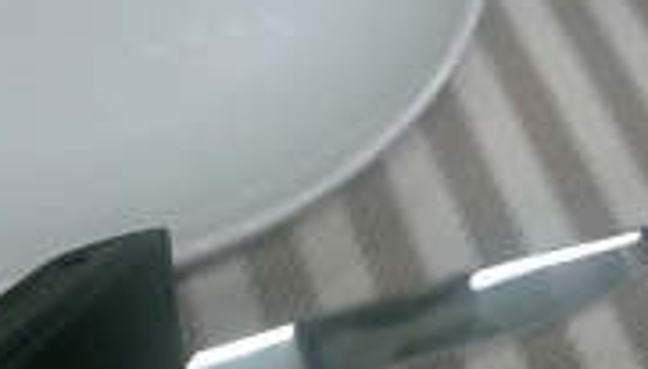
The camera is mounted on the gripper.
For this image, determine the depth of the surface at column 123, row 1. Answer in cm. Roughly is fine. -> Approximately 19cm.
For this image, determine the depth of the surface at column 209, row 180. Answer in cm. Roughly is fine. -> Approximately 16cm.
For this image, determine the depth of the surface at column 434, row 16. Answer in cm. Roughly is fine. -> Approximately 17cm.
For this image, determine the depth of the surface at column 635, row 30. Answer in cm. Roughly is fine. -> Approximately 19cm.
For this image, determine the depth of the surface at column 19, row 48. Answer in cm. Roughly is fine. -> Approximately 19cm.
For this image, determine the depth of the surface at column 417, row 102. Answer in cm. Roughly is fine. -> Approximately 16cm.
